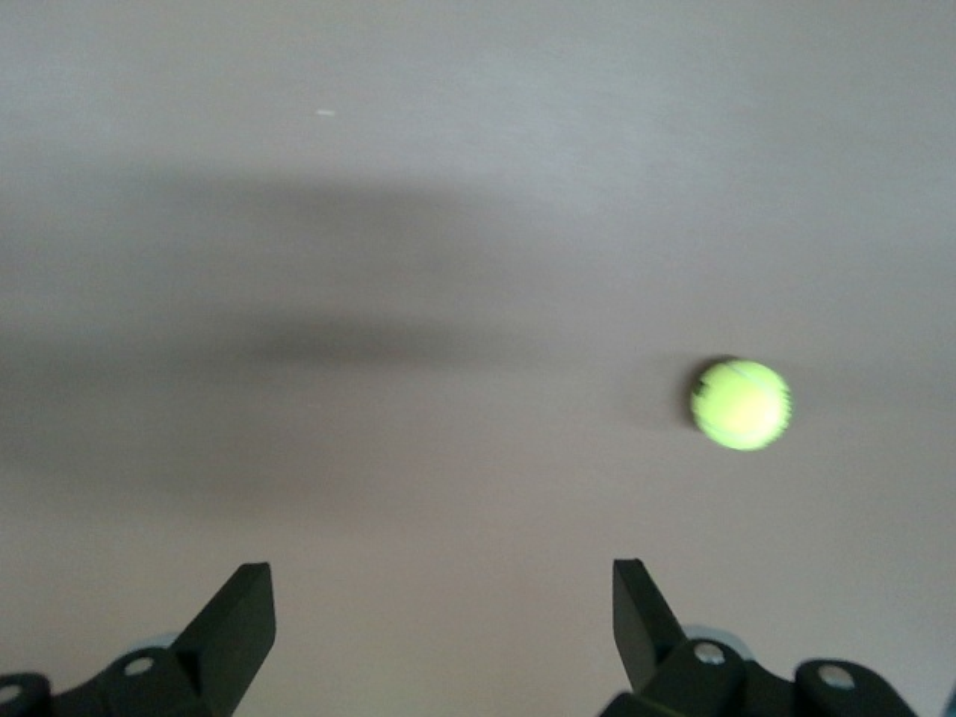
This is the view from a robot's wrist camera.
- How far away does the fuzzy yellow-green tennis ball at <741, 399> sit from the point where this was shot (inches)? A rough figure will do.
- 17 inches.
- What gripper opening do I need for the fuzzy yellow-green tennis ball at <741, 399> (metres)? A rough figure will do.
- 0.07 metres.
